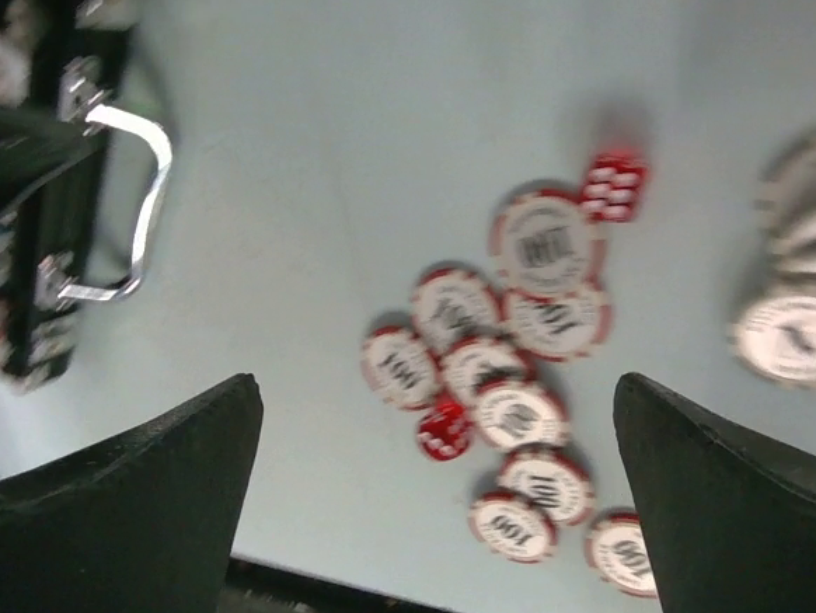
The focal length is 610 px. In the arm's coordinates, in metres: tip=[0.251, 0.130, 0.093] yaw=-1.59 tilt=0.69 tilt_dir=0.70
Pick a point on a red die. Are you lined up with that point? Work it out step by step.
Red die: at (616, 177)
Spot straight below the gripper: (544, 290)
Gap right in the image ≈ 0.023 m
Gap up in the image ≈ 0.042 m
Image right, in the arm's axes = (cos(yaw), sin(yaw)) = (cos(-1.59), sin(-1.59)) = (-0.019, -1.000)
Image up, in the arm's axes = (-sin(yaw), cos(yaw)) = (1.000, -0.019)
Move = gap right · image right + gap up · image up = 0.023 · (-0.019, -1.000) + 0.042 · (1.000, -0.019) = (0.042, -0.024) m
Goal = tip + move = (0.251, 0.130) + (0.042, -0.024) = (0.293, 0.106) m
Distance to move = √(0.042² + (-0.024)²) = 0.048 m
Lined up (within 0.02 m)? 0.048 ≥ 0.02, so no
